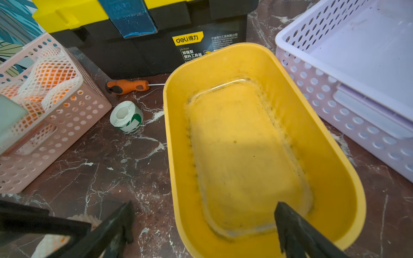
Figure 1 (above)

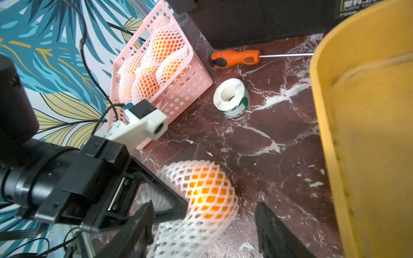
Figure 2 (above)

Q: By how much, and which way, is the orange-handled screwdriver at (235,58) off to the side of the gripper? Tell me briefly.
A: 5.4 centimeters right to line up with the orange-handled screwdriver at (235,58).
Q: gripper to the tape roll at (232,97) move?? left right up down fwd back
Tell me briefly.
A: Head 4.4 centimeters right, 2.4 centimeters up and 16.7 centimeters forward.
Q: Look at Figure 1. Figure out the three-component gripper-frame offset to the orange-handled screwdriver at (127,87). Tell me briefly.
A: Roughly 16.6 centimeters left, 1.9 centimeters up and 25.5 centimeters forward.
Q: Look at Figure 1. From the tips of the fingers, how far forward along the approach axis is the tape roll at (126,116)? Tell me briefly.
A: 18.5 centimeters along the approach axis.
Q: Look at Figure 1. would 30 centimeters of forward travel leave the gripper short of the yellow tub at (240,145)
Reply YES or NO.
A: NO
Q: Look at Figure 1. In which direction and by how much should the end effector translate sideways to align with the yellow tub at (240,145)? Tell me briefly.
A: About 5.6 centimeters right.
